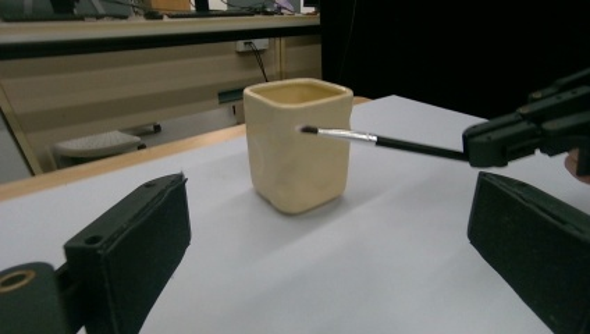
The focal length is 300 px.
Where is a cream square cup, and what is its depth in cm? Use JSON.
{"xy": [298, 160], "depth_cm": 25.5}
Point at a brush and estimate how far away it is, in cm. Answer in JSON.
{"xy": [404, 146], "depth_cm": 20.5}
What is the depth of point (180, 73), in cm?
135.5
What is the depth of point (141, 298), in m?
0.068
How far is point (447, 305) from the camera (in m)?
0.202
